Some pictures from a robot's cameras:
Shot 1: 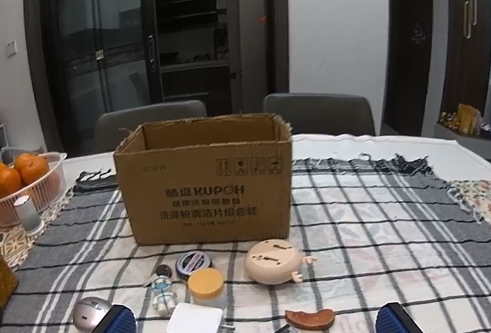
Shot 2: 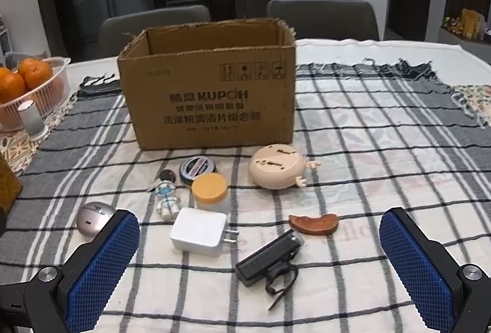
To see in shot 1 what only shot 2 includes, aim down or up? down
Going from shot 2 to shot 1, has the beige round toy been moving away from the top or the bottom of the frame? the top
